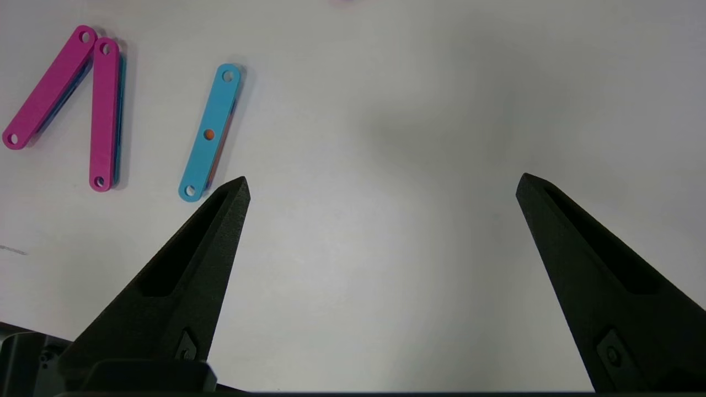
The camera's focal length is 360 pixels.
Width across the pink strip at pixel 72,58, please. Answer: About 22 mm.
